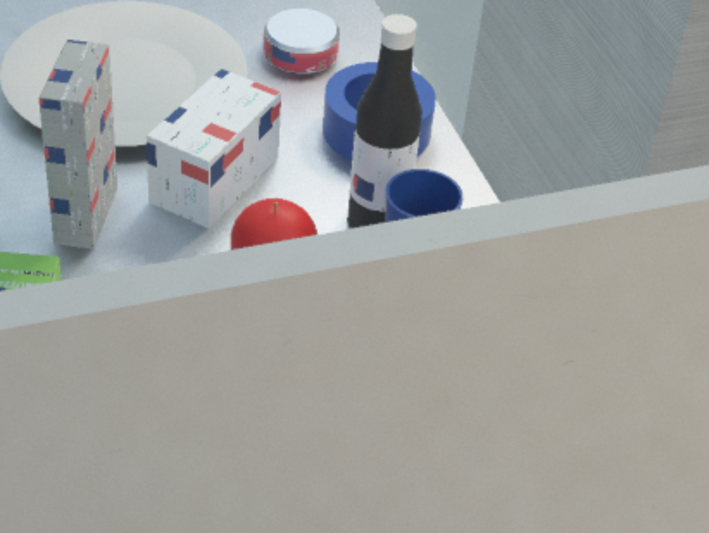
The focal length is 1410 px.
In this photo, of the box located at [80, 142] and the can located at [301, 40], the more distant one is the can.
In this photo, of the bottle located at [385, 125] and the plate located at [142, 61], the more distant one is the plate.
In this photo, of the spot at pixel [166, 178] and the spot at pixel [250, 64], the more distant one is the spot at pixel [250, 64].
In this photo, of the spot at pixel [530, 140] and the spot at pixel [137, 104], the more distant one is the spot at pixel [530, 140].
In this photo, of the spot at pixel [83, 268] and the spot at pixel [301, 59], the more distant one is the spot at pixel [301, 59].
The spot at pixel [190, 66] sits 1.56 m from the camera.
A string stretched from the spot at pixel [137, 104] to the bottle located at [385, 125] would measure 0.34 m.
